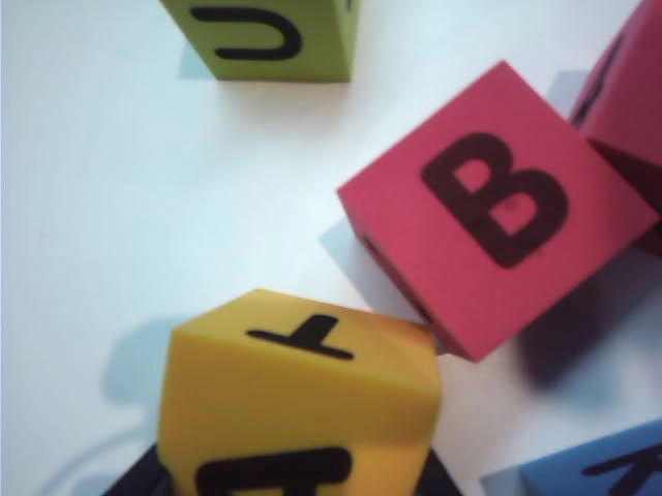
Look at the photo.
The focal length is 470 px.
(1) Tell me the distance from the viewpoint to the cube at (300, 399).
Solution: 7.9 centimeters
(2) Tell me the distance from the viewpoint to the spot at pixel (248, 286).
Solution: 15.9 centimeters
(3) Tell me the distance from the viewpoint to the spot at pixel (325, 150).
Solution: 16.5 centimeters
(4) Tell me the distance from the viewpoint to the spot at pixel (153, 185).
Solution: 17.0 centimeters
